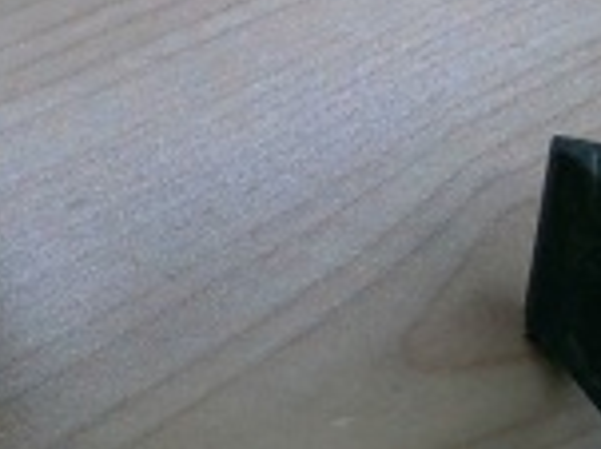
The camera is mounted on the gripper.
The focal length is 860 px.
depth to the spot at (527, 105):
12.7 centimeters
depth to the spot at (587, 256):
8.9 centimeters
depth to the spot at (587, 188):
8.9 centimeters
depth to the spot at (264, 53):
12.3 centimeters
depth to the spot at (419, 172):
12.0 centimeters
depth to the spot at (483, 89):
12.7 centimeters
